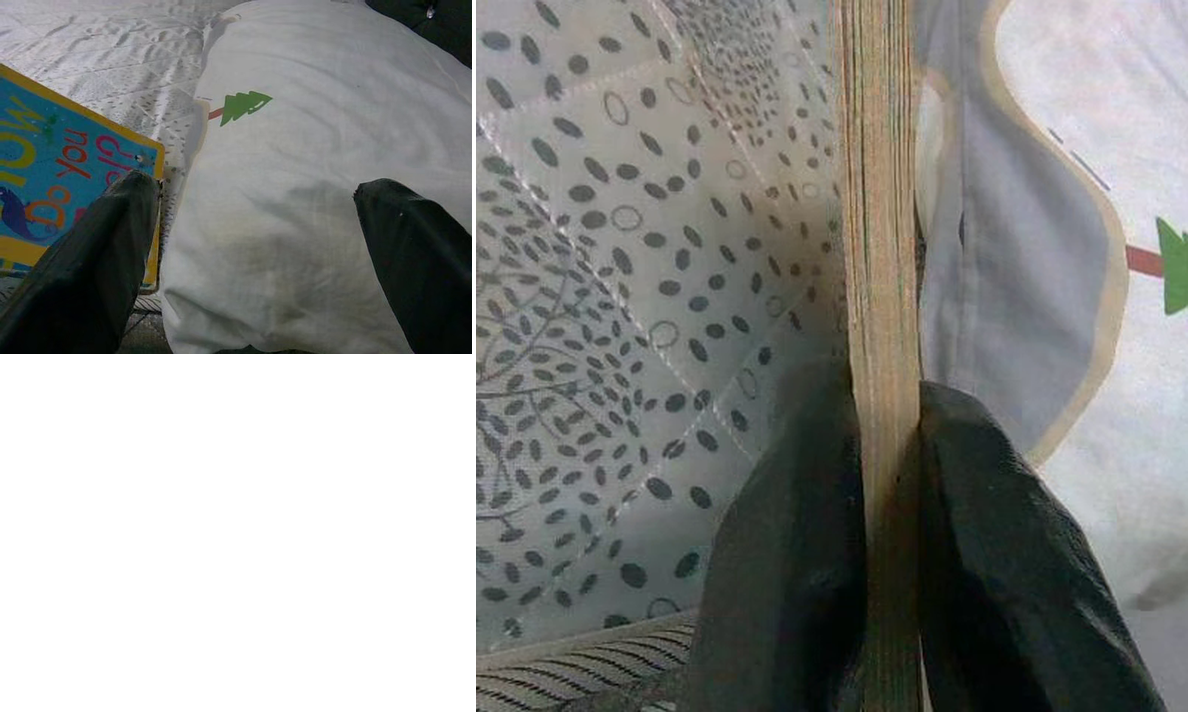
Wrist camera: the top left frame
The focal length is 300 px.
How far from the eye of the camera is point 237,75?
286mm

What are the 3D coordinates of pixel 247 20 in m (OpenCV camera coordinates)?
(0.016, -0.188, 0.367)

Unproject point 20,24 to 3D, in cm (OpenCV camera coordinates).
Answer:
(-48.2, -34.1, 68.6)

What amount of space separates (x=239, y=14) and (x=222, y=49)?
110 millimetres

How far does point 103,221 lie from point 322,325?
0.172 metres

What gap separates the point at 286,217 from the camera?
18.1cm

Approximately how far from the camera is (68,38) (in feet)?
2.174

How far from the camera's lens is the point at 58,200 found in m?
0.245

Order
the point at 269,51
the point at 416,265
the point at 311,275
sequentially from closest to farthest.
the point at 416,265
the point at 311,275
the point at 269,51

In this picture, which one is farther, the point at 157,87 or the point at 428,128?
the point at 157,87

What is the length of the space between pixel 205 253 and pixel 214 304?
33 mm

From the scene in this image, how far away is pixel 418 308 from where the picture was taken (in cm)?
7.2

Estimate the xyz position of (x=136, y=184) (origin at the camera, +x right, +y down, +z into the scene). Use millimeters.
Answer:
(-29, 3, 89)

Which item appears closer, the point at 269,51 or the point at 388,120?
the point at 388,120

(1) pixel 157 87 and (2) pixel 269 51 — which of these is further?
(1) pixel 157 87

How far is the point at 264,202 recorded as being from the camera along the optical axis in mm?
188

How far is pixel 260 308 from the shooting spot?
0.628 feet

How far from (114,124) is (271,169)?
0.212 meters

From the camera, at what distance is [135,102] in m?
0.487

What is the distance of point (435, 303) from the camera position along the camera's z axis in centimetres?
6.6

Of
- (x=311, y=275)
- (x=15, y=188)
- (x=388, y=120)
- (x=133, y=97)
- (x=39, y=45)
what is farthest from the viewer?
(x=39, y=45)

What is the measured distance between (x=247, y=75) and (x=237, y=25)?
0.440 feet

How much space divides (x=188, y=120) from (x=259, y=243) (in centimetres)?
32.6
